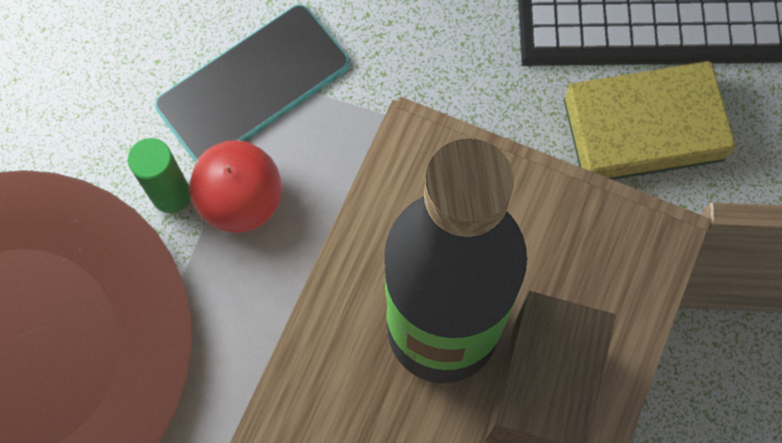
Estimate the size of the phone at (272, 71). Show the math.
Physical size ≈ 14.3 cm
Opposite edges: (175, 136), (329, 33)
Size in the image = √((329 - 175)² + (136 - 33)²) = 185 px
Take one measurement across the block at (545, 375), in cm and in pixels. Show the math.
Physical size ≈ 4.5 cm
Opposite edges: (504, 365), (598, 389)
Size in the image = √((598 - 504)² + (389 - 365)²) = 97 px
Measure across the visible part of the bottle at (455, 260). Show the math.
Physical size ≈ 5.9 cm
Opposite edges: (385, 260), (527, 260)
Size in the image = 527 - 385 = 142 px
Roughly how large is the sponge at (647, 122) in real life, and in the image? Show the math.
Physical size ≈ 11.3 cm
Opposite edges: (571, 134), (724, 110)
Size in the image = √((724 - 571)² + (134 - 110)²) = 155 px
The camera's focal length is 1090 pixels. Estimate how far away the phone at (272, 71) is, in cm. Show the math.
Distance = focal length · physical size / size in the image = 1090 · 14.3 / 185 = 84.3 cm
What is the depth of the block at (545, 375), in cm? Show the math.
Distance = focal length · physical size / size in the image = 1090 · 4.5 / 97 = 50.6 cm
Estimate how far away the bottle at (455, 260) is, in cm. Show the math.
Distance = focal length · physical size / size in the image = 1090 · 5.9 / 142 = 45.3 cm
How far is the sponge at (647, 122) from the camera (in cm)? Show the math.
Distance = focal length · physical size / size in the image = 1090 · 11.3 / 155 = 79.5 cm
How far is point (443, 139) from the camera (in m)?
0.624
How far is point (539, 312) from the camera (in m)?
0.525
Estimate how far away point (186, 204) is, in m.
0.816
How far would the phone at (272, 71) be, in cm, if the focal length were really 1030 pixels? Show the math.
Distance = focal length · physical size / size in the image = 1030 · 14.3 / 185 = 79.6 cm
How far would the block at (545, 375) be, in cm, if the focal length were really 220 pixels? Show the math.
Distance = focal length · physical size / size in the image = 220 · 4.5 / 97 = 10.2 cm
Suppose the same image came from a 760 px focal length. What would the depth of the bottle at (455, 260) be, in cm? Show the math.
Distance = focal length · physical size / size in the image = 760 · 5.9 / 142 = 31.6 cm
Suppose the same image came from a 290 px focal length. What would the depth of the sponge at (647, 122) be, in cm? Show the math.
Distance = focal length · physical size / size in the image = 290 · 11.3 / 155 = 21.1 cm
